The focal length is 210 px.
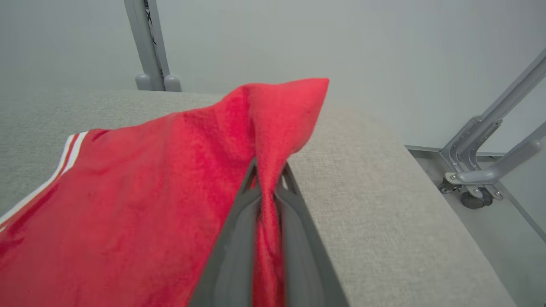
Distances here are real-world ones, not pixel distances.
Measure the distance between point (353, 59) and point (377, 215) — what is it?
46.8cm

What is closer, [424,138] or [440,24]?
[440,24]

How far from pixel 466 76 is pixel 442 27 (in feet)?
0.62

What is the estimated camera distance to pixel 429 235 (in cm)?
18.9

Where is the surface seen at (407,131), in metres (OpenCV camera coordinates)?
(0.468, -0.066, 0.717)

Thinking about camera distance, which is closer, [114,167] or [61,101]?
[114,167]

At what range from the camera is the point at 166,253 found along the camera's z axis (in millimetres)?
123

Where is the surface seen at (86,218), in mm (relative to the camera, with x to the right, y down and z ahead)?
(-120, 44, 129)

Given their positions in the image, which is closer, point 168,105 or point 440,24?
point 168,105

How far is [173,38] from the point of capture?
47.6cm

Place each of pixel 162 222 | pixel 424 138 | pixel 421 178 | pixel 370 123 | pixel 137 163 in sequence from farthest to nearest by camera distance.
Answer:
pixel 424 138 > pixel 370 123 > pixel 421 178 > pixel 137 163 > pixel 162 222

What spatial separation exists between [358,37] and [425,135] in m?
0.47

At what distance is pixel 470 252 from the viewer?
0.614ft

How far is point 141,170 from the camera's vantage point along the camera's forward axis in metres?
0.15

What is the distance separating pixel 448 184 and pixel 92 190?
90.7 cm

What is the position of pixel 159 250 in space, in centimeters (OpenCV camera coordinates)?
(-6.8, 6.0, 12.4)

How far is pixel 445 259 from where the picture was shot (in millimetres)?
176

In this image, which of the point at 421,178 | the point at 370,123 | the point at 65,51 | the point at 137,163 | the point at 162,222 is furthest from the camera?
the point at 65,51

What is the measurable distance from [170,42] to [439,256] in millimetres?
600

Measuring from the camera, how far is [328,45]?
1.668 feet

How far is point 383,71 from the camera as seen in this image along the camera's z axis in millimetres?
561

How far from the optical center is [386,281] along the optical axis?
0.501 feet

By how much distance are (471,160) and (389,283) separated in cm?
88.1
